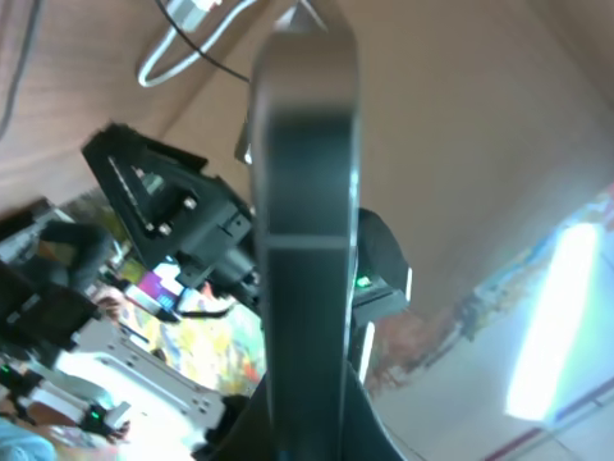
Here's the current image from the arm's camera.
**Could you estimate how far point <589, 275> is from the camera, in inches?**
approx. 96.4in

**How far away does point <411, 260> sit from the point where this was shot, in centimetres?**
approx. 96.3cm

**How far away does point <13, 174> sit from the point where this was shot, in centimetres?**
approx. 44.2cm

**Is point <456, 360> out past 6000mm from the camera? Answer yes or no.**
no

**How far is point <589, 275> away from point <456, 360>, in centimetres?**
approx. 98.7cm

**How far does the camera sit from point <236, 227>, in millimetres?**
approx. 260mm

